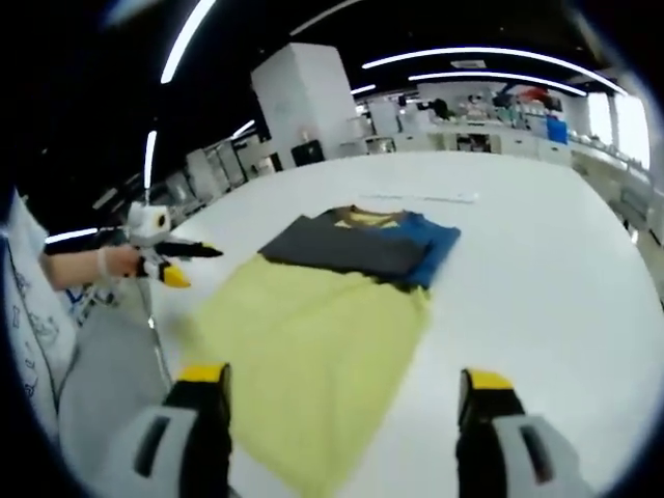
### Would you say the dark sleeves at (347, 249) lies more than 10 cm from where the camera is?
Yep.

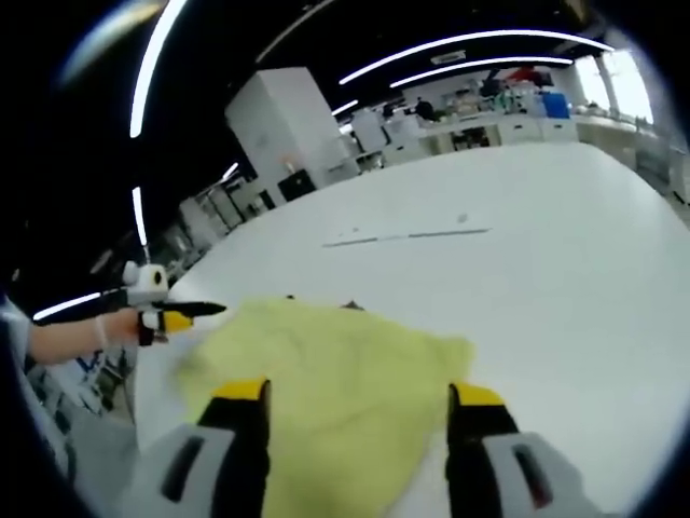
### Would you say the strip at (456, 232) lies more than 20 cm from where the camera is?
Yep.

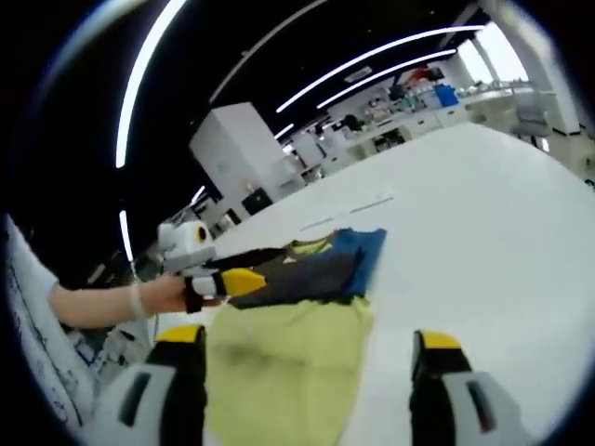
### Would you say the shirt at (297, 316) lies more than 20 cm from where the camera is?
Yep.

